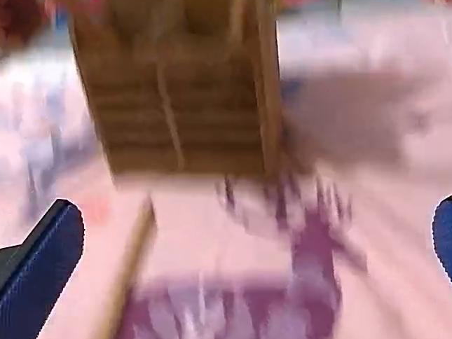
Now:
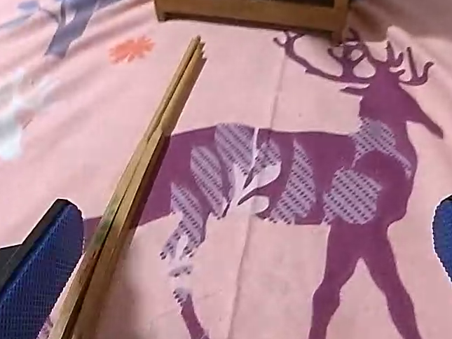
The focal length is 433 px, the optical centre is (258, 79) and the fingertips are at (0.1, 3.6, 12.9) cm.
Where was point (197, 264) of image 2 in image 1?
out of view
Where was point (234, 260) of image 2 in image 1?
out of view
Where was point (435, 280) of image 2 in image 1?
out of view
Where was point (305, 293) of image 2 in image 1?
out of view
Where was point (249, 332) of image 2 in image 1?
out of view
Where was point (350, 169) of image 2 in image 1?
[283, 309]
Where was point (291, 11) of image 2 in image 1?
[226, 161]
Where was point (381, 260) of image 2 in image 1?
out of view
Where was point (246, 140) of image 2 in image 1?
[194, 293]
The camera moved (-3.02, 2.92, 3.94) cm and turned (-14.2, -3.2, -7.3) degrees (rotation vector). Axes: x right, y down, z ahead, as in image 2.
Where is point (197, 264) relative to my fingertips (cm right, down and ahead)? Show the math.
In image 1: out of view, so can't triangulate
Estimated depth ≈ 16.9 cm
Right of the camera ≈ -2.6 cm
Down from the camera ≈ 7.8 cm
From the fingertips = (right, down, depth) - fingertips = (-2.6, 7.8, 16.9) - (0.1, 3.6, 12.9) = (-2.7, 4.2, 4.0) cm
Between the fingers? no
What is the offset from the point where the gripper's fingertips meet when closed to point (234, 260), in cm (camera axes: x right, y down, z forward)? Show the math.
In image 1: out of view, so can't triangulate
Estimated depth ≈ 17.0 cm
Right of the camera ≈ -1.0 cm
Down from the camera ≈ 7.6 cm
From the fingertips = (right, down, depth) - fingertips = (-1.0, 7.6, 17.0) - (0.1, 3.6, 12.9) = (-1.1, 4.0, 4.1) cm
Between the fingers? no
